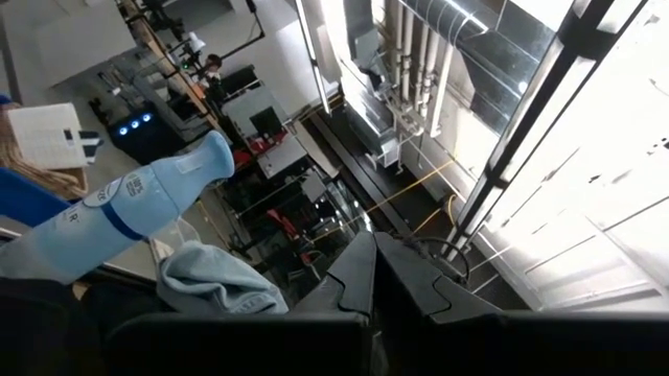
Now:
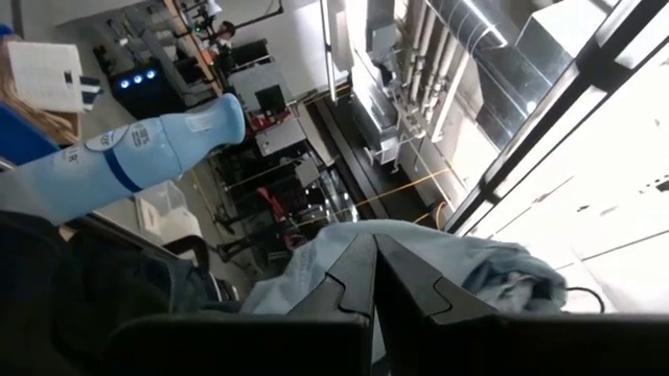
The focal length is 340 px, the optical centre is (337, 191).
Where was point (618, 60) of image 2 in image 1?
[600, 27]
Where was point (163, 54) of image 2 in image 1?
[156, 96]
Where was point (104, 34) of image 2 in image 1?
[97, 87]
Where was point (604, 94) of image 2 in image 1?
[593, 63]
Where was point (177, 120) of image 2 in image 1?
[167, 165]
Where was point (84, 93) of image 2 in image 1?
[85, 147]
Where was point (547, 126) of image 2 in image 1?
[542, 104]
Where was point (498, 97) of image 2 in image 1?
[488, 83]
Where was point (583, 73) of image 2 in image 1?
[568, 46]
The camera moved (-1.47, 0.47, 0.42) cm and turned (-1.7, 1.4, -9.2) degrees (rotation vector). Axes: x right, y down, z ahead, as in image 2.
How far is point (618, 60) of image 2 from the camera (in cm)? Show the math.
Same point in image 1: (600, 27)
Lens distortion: small
Without the rotation = (600, 27) rotated by (1.7, -1.4, 9.2) degrees = (614, 61)
Disparity in x = 614 - 618 = -4 px, too small to triangulate
Estimated depth ~ 145.9 cm
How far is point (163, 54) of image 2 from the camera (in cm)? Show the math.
Same point in image 1: (156, 96)
Lens distortion: small
Without the rotation = (156, 96) rotated by (1.7, -1.4, 9.2) degrees = (162, 55)
Disparity in x = 162 - 163 = -1 px, too small to triangulate
Estimated depth ~ 349.3 cm
